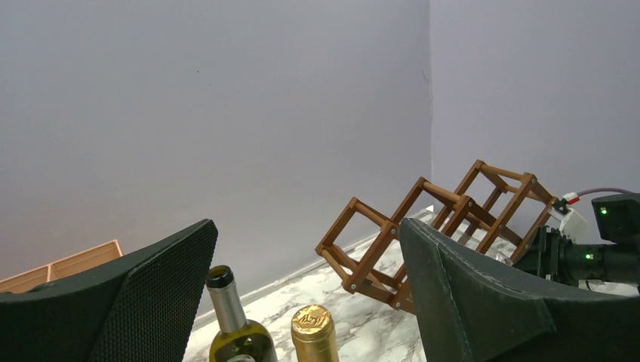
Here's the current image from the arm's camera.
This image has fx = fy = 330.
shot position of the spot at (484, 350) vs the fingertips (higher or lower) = lower
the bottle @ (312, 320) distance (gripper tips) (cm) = 9.5
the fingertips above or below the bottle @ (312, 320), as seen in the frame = above
